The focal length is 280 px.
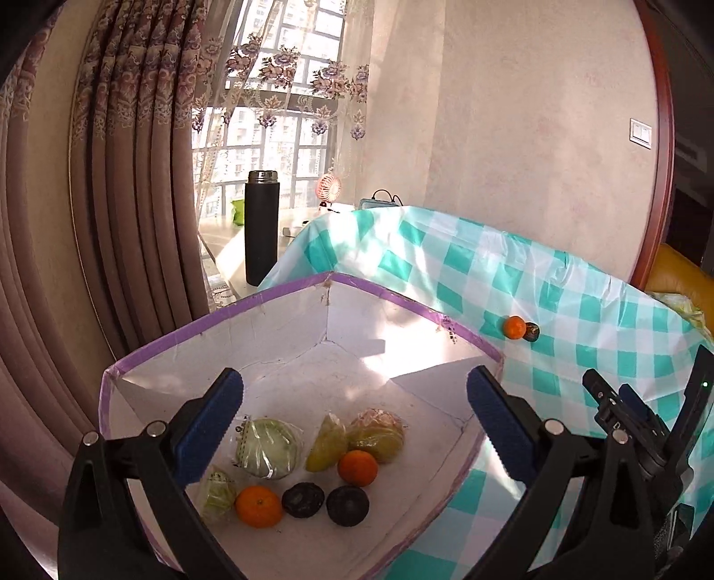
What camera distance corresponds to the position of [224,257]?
62.2 centimetres

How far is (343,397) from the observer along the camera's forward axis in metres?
0.324

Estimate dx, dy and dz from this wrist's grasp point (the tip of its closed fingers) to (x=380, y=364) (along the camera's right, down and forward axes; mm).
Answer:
(33, 62, 231)

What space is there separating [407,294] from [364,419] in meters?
0.222

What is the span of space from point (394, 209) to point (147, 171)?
60.3 centimetres

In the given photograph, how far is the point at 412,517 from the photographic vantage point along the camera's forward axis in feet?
0.617

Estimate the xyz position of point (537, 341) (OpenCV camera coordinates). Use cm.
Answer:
(35.9, 9.5, 45.5)

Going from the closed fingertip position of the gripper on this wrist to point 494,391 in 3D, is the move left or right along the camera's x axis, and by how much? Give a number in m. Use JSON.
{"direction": "right", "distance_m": 0.049}

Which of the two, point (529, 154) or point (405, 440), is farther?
point (529, 154)

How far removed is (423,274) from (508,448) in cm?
44.6

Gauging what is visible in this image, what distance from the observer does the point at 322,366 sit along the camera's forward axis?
366 millimetres

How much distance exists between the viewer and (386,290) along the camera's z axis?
1.080ft

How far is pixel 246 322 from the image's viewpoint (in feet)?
0.964

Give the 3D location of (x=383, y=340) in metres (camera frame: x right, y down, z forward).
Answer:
(0.036, 0.061, 0.350)

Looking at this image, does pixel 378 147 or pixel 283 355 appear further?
pixel 378 147

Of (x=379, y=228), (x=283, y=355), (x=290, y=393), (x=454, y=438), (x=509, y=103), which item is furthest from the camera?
(x=509, y=103)

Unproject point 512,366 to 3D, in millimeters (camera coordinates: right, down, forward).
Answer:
(262, 122, 395)

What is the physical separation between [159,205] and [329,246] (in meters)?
0.499

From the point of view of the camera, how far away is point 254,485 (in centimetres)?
20.8

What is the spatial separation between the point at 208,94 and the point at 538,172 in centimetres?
115.4

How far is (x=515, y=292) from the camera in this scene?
1.647 ft

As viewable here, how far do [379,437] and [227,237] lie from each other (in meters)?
0.727

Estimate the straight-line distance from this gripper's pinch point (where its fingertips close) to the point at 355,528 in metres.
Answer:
0.186

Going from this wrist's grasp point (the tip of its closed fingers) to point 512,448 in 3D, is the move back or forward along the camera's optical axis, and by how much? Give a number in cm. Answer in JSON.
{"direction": "back", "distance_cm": 6.5}

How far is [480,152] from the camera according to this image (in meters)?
0.917

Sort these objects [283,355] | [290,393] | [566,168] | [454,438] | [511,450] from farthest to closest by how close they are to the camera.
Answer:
[566,168]
[283,355]
[290,393]
[454,438]
[511,450]

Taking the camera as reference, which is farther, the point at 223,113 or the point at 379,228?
the point at 223,113
